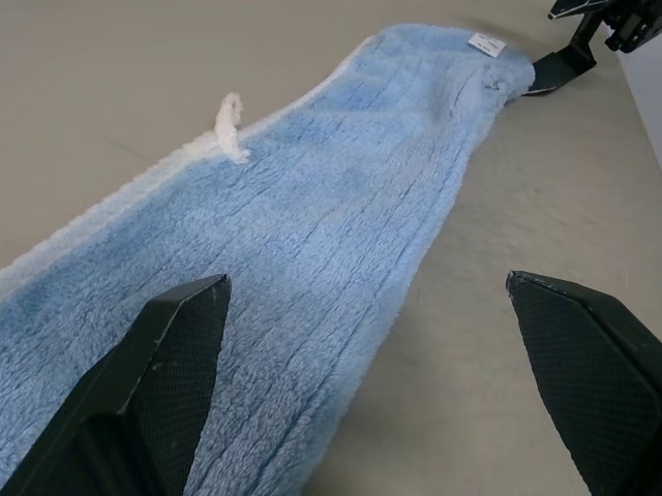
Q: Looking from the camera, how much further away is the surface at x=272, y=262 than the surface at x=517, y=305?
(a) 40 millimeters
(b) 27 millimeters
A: a
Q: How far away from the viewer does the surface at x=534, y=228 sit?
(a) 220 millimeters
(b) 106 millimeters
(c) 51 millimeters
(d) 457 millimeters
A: a
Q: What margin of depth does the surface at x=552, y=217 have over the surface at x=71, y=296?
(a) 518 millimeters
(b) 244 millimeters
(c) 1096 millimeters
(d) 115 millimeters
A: d
